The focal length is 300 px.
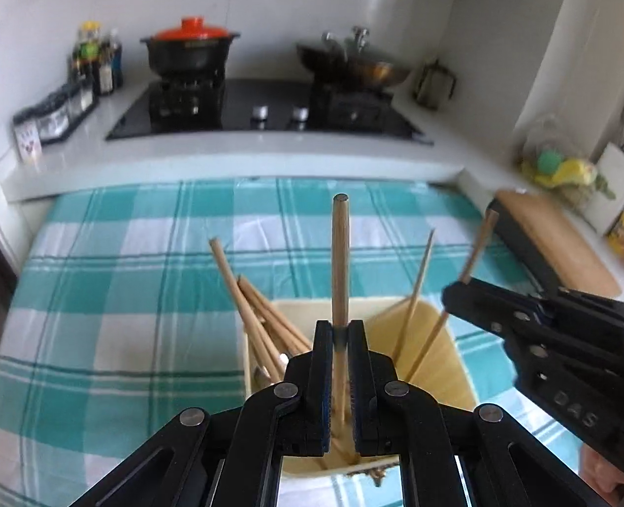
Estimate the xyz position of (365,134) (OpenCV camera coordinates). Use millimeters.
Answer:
(117, -268, 643)

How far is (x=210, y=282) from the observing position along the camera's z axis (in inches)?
14.80

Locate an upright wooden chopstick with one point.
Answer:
(340, 261)

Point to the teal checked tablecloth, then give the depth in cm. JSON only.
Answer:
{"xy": [142, 271], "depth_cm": 36.6}

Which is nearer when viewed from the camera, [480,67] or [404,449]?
[404,449]

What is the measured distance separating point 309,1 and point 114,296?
3.205ft

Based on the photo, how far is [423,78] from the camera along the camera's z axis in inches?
36.25

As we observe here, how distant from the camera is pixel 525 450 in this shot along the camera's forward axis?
0.157 feet

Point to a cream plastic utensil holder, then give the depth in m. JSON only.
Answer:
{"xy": [443, 345], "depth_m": 0.223}

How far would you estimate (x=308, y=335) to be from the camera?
230 mm

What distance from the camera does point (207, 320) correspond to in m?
0.338

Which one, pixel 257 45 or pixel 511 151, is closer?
pixel 511 151

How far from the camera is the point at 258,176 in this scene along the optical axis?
1.772 feet

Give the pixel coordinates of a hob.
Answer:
[265, 109]

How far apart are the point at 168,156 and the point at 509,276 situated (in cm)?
64.8

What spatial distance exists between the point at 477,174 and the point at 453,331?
0.426 m

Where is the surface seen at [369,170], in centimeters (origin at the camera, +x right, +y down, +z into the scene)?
(11.4, -16.6, 58.6)

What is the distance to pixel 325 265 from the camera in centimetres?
42.6

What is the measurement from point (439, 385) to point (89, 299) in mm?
411

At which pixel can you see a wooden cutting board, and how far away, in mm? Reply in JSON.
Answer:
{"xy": [561, 242], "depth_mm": 452}

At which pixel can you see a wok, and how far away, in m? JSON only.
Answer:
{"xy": [354, 64], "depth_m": 0.581}

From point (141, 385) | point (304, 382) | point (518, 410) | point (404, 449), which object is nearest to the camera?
point (404, 449)

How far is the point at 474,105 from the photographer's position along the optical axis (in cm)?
80.3
